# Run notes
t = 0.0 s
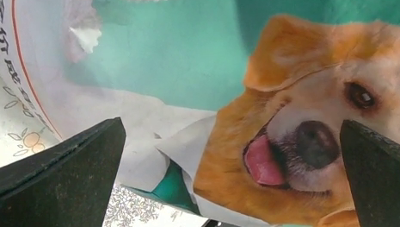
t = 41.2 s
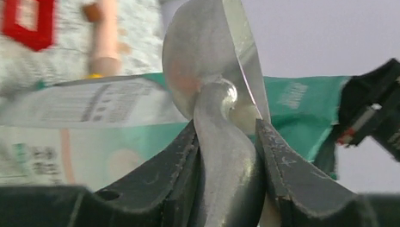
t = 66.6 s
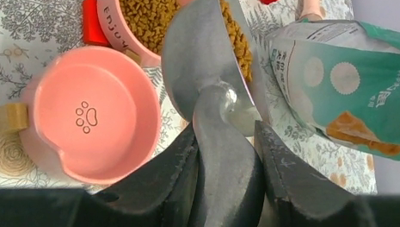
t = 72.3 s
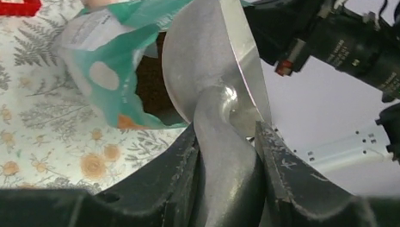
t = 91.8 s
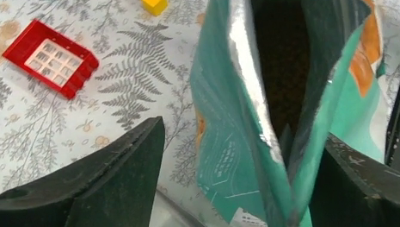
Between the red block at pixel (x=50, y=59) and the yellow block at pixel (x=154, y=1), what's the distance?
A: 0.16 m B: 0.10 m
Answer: A
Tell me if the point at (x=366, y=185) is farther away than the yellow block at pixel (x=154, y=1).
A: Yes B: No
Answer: B
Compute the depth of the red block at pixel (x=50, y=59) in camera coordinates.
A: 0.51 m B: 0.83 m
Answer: A
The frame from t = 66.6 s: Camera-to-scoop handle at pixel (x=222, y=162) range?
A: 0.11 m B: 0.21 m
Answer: A
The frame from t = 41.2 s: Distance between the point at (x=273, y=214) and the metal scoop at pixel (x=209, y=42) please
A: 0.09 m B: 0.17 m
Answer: A
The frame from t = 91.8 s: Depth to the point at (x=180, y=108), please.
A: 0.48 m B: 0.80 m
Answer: A
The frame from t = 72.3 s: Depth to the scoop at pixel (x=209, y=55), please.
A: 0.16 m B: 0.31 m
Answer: A
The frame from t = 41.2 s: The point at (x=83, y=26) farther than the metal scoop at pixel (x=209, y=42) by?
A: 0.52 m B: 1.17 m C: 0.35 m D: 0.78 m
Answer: A
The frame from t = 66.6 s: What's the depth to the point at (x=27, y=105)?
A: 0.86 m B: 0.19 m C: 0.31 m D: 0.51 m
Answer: C
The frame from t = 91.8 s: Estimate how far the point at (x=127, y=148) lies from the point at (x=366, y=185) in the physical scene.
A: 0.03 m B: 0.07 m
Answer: B
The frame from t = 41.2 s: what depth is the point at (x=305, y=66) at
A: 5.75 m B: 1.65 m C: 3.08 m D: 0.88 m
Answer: D
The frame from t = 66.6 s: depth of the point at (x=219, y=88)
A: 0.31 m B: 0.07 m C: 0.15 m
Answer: C
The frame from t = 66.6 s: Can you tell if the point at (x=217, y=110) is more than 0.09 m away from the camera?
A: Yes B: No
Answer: A
